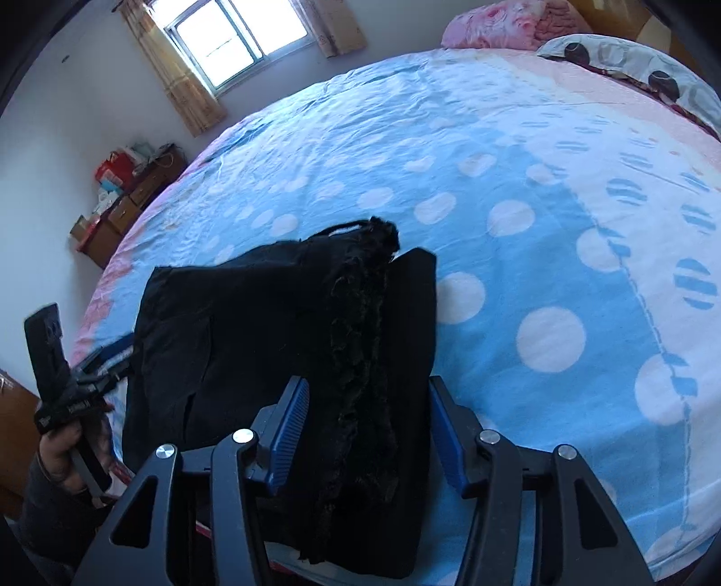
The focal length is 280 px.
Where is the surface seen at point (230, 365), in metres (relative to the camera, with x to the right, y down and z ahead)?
(-0.066, 0.027, 0.125)

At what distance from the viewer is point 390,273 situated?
137mm

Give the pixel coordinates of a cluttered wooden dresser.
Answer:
[122,202]

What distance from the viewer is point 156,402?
0.140 metres

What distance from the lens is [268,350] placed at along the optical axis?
0.403 ft

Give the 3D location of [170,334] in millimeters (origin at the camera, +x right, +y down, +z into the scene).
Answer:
(-135, 17, 161)

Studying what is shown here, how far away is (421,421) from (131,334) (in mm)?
353

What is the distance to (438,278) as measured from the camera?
0.481 feet

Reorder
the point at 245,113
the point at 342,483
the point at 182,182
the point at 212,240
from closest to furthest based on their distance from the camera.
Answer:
1. the point at 342,483
2. the point at 212,240
3. the point at 182,182
4. the point at 245,113

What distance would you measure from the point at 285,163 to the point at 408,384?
0.381 m

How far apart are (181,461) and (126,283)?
59.5 cm

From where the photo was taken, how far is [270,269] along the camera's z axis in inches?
5.42

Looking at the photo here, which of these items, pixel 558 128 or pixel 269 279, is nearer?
pixel 269 279

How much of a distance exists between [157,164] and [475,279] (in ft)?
8.790

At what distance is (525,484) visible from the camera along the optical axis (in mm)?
57

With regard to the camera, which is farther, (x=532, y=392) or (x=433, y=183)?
(x=433, y=183)

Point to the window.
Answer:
(239, 35)

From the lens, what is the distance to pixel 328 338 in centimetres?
11.7

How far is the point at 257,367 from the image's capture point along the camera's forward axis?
0.121 metres
